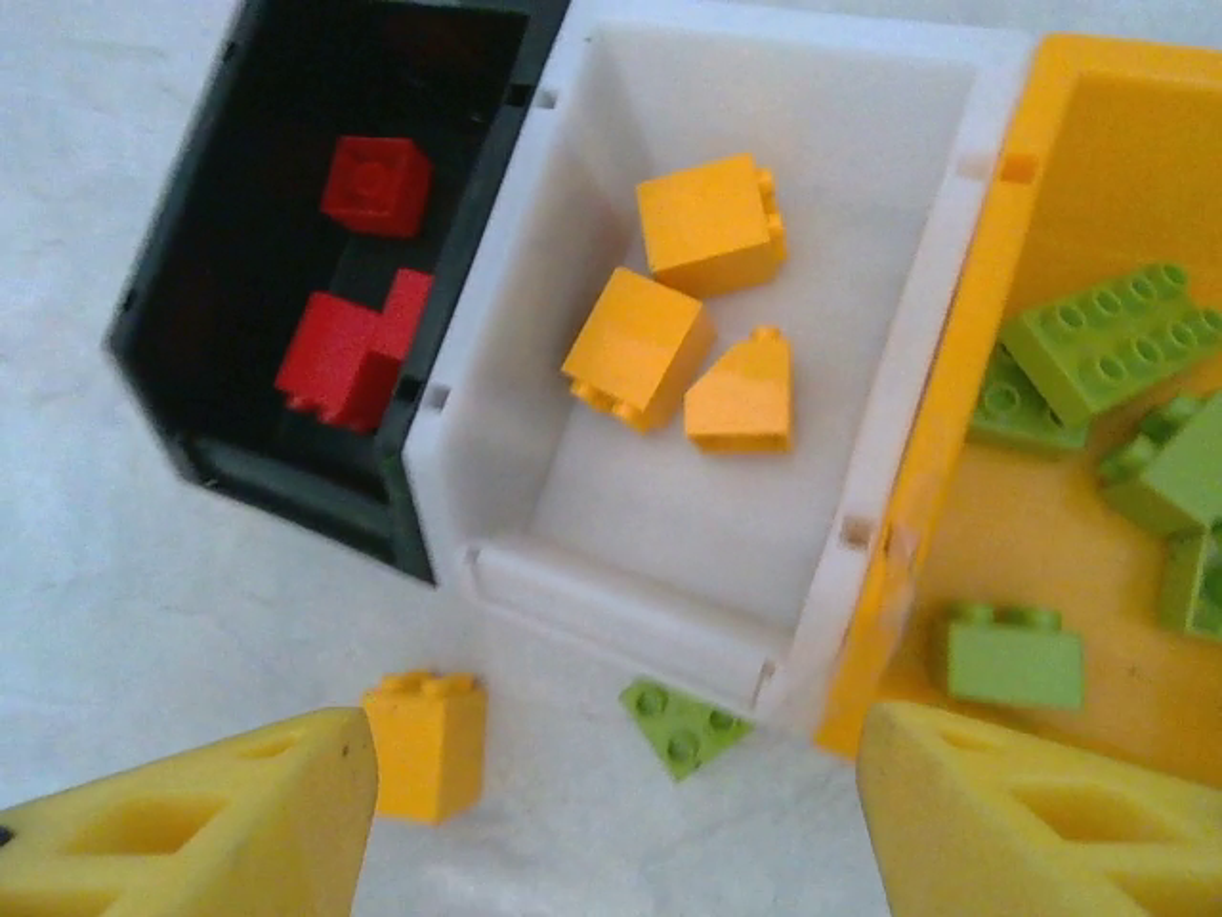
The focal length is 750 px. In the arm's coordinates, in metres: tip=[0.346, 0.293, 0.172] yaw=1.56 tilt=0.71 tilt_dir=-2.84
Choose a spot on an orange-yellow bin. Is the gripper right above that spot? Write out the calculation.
Orange-yellow bin: at (1108, 191)
Where the gripper would land: (724, 675)
Gap right in the picture ~ 0.107 m
Gap up in the picture ~ 0.124 m
Picture right, in the arm's axes = (cos(yaw), sin(yaw)) = (cos(1.56), sin(1.56)) = (0.011, 1.000)
Picture up, in the arm's axes = (-sin(yaw), cos(yaw)) = (-1.000, 0.011)
Move = gap right * picture right + gap up * picture up = 0.107 * (0.011, 1.000) + 0.124 * (-1.000, 0.011) = (-0.123, 0.108) m
Goal = tip + move = (0.346, 0.293) + (-0.123, 0.108) = (0.223, 0.401) m
Distance to move = sqrt((-0.123)**2 + 0.108**2) = 0.164 m
Lined up (within 0.02 m)? 0.164 >= 0.02, so no
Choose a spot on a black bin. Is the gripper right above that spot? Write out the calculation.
Black bin: at (289, 488)
Where the gripper would land: (724, 675)
Gap right in the picture ~ -0.147 m
Gap up in the picture ~ 0.060 m
Picture right, in the arm's axes = (cos(yaw), sin(yaw)) = (cos(1.56), sin(1.56)) = (0.011, 1.000)
Picture up, in the arm's axes = (-sin(yaw), cos(yaw)) = (-1.000, 0.011)
Move = gap right * picture right + gap up * picture up = -0.147 * (0.011, 1.000) + 0.060 * (-1.000, 0.011) = (-0.062, -0.146) m
Goal = tip + move = (0.346, 0.293) + (-0.062, -0.146) = (0.284, 0.147) m
Distance to move = sqrt((-0.062)**2 + (-0.146)**2) = 0.159 m
Lined up (within 0.02 m)? 0.159 >= 0.02, so no
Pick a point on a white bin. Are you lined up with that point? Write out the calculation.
White bin: at (631, 595)
Where the gripper would land: (724, 675)
Gap right in the picture ~ -0.026 m
Gap up in the picture ~ 0.022 m
Picture right, in the arm's axes = (cos(yaw), sin(yaw)) = (cos(1.56), sin(1.56)) = (0.011, 1.000)
Picture up, in the arm's axes = (-sin(yaw), cos(yaw)) = (-1.000, 0.011)
Move = gap right * picture right + gap up * picture up = -0.026 * (0.011, 1.000) + 0.022 * (-1.000, 0.011) = (-0.022, -0.026) m
Goal = tip + move = (0.346, 0.293) + (-0.022, -0.026) = (0.324, 0.267) m
Distance to move = sqrt((-0.022)**2 + (-0.026)**2) = 0.034 m
Lined up (within 0.02 m)? 0.034 >= 0.02, so no
